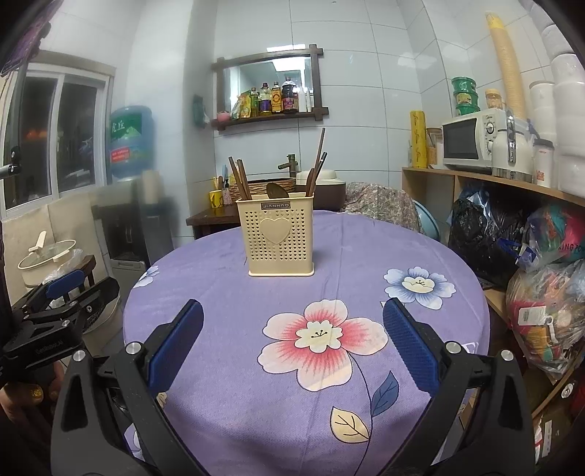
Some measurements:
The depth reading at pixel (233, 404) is 17.5 centimeters.
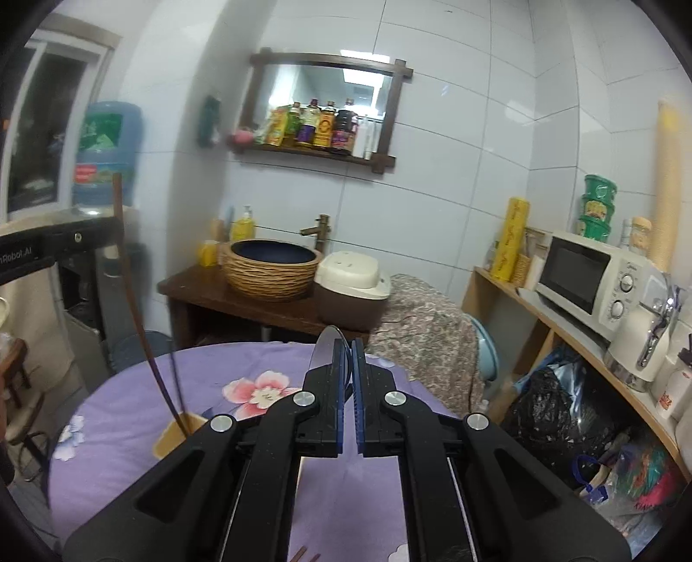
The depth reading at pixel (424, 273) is 122.8 centimeters.
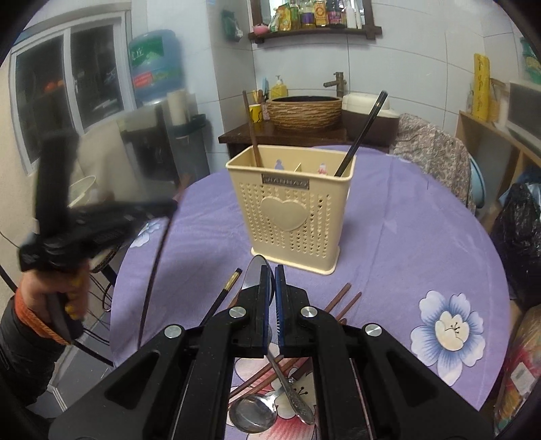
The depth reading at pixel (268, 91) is 112.7 centimeters.
